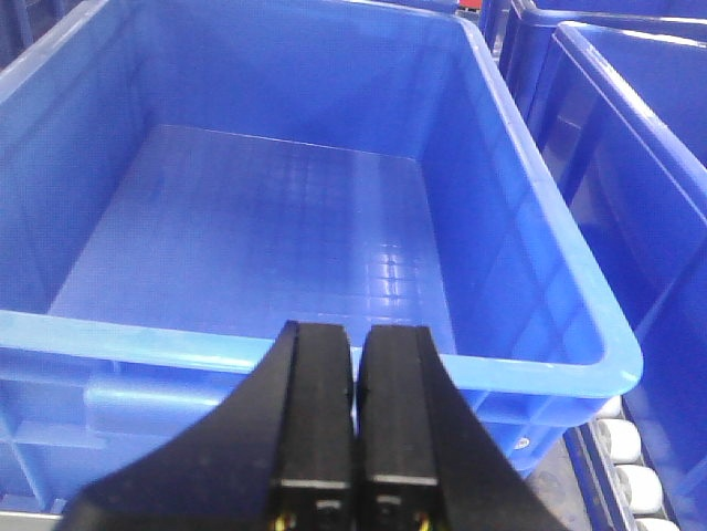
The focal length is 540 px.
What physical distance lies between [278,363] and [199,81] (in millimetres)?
503

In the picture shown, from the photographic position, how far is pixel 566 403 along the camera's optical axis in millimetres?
220

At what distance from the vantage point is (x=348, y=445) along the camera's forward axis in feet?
0.268

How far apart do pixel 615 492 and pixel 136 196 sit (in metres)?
0.438

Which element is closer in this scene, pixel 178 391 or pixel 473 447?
pixel 473 447

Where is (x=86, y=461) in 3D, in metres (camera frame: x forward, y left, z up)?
(0.259, 0.120, -0.104)

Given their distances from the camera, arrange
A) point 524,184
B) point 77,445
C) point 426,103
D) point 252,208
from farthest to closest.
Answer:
point 426,103 → point 252,208 → point 524,184 → point 77,445

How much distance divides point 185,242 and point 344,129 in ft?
0.715

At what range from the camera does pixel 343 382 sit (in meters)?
0.097

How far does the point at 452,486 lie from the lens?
0.239ft

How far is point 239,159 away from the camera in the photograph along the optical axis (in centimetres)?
55.5

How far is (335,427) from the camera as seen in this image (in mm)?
85

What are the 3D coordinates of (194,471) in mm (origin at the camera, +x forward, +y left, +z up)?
(70, 19, -30)

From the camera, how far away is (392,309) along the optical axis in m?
0.435

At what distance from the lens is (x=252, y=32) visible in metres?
0.521

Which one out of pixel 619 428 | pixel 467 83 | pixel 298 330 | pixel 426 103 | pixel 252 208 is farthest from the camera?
pixel 426 103

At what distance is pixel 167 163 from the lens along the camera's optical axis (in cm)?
53.2

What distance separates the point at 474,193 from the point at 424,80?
0.179 meters

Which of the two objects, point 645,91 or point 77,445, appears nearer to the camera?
point 77,445

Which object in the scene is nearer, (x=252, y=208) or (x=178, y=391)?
(x=178, y=391)

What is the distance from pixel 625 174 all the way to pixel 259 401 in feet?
1.334

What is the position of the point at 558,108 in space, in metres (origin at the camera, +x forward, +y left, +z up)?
(0.539, -0.214, 0.129)

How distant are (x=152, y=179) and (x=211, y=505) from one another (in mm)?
481
